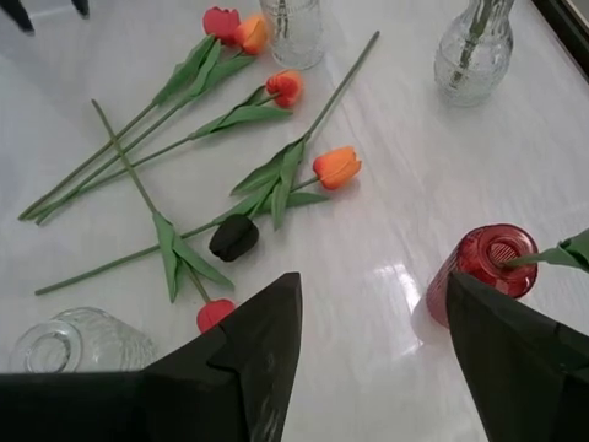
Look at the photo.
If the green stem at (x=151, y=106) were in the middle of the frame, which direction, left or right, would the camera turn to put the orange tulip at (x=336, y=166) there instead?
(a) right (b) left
(a) right
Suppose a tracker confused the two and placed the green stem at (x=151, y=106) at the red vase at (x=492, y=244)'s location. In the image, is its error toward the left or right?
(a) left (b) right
(b) right
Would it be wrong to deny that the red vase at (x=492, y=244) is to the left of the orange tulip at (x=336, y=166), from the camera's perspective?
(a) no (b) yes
(a) no
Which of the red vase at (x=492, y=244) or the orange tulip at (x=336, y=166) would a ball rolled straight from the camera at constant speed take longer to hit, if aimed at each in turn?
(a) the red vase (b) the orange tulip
(b) the orange tulip
